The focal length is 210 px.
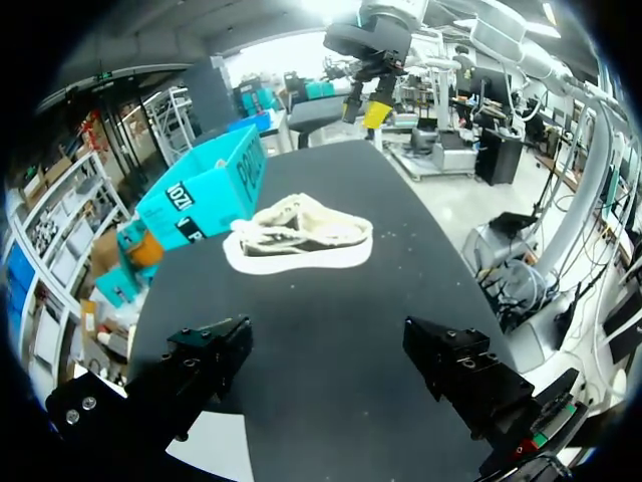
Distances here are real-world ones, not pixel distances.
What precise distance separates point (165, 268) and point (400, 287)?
53.1 centimetres

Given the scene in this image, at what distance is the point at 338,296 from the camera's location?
310 mm

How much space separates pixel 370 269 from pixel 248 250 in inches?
7.98

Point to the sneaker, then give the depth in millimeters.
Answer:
[299, 234], 282 millimeters

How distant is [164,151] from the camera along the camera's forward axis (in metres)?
2.49

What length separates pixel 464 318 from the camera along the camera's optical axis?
0.801 ft

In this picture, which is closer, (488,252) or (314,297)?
(314,297)

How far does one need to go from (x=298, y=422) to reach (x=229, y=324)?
205 mm

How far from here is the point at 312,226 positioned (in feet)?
1.21

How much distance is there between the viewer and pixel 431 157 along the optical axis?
1.83m

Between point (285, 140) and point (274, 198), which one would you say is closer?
point (274, 198)

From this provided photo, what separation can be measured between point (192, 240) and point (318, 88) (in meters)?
2.61

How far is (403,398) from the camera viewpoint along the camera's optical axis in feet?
0.64

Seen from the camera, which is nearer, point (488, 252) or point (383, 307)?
point (383, 307)

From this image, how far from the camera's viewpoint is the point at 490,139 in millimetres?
1398

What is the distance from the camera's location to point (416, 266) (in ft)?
1.05

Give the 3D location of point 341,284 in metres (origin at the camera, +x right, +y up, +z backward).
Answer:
(0.022, -0.058, -0.323)

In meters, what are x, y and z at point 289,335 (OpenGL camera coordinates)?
(-0.053, -0.125, -0.277)
